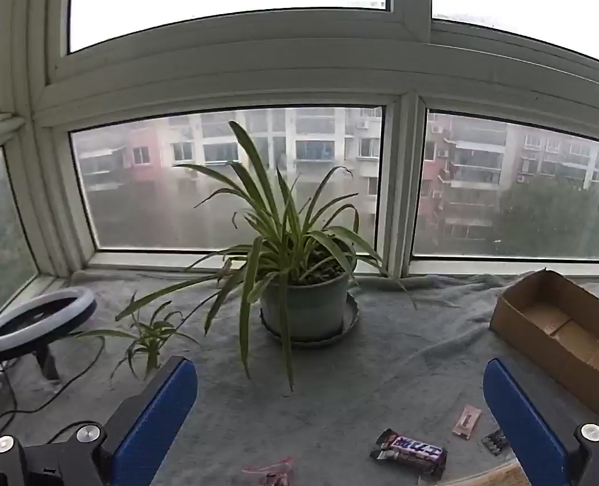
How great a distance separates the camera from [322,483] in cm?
29.4

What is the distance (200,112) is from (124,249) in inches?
14.11

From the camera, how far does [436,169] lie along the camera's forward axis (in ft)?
1.82

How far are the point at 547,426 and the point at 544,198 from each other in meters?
0.64

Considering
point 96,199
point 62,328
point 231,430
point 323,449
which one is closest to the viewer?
point 323,449

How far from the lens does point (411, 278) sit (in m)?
0.59

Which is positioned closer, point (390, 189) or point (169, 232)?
point (390, 189)

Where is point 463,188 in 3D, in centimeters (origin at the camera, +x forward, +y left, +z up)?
(56.2, -28.5, 9.9)

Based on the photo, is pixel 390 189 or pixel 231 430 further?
pixel 390 189

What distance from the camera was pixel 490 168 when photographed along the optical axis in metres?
0.54

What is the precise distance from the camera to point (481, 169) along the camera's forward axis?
54.1cm

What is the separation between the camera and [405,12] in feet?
1.29

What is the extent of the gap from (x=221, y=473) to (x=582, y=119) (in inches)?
27.93

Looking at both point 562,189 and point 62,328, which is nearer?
point 62,328

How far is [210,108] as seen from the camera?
1.726ft

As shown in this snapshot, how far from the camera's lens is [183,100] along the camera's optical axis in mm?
500

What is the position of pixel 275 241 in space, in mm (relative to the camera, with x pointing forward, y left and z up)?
(417, 29, 1)

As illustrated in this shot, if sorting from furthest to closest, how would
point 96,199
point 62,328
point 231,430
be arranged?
point 96,199 → point 62,328 → point 231,430

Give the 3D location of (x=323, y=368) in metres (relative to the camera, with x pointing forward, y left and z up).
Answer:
(0.439, -0.029, -0.166)

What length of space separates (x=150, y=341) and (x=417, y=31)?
54.9 cm

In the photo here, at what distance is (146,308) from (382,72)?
20.96 inches

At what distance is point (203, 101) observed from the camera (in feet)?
1.66

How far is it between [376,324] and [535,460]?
0.46 meters
